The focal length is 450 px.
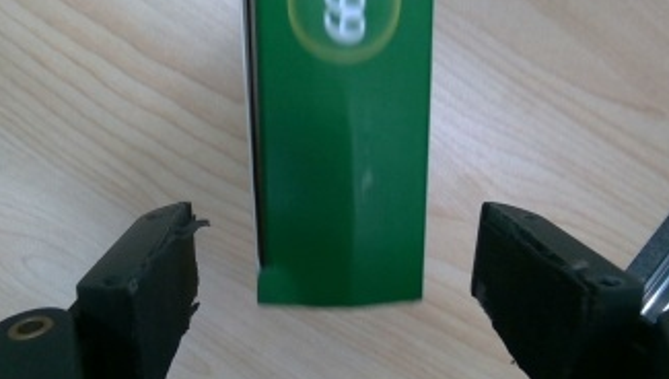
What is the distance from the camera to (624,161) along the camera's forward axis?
0.757 feet

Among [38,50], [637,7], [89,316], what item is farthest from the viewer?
[637,7]

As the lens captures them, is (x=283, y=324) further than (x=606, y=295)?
Yes

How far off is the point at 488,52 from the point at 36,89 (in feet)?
0.671

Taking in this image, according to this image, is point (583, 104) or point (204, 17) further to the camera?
point (583, 104)

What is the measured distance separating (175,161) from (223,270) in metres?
0.056

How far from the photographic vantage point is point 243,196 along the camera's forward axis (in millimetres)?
207

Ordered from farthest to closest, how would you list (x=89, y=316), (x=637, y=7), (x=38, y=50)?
(x=637, y=7) > (x=38, y=50) > (x=89, y=316)

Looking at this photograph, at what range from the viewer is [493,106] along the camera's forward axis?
218 millimetres

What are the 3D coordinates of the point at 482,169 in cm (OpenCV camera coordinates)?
(7.1, -0.9, 22.1)

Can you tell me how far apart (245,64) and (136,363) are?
0.155 meters

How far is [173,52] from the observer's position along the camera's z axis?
0.195m

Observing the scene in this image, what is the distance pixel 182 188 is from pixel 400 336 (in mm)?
130

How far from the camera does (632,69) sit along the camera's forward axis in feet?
0.738

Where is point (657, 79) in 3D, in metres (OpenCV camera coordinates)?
(0.154, -0.052, 0.227)

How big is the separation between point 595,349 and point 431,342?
0.548ft

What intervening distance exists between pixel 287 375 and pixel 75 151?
148 millimetres

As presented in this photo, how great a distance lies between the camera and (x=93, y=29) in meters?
0.189

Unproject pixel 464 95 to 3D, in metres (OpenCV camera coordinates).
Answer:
(0.060, -0.043, 0.215)

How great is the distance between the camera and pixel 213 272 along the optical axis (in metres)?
0.209

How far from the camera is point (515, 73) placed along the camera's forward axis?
8.56 inches

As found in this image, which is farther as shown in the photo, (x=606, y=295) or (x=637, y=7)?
(x=637, y=7)

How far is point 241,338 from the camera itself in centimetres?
21.6
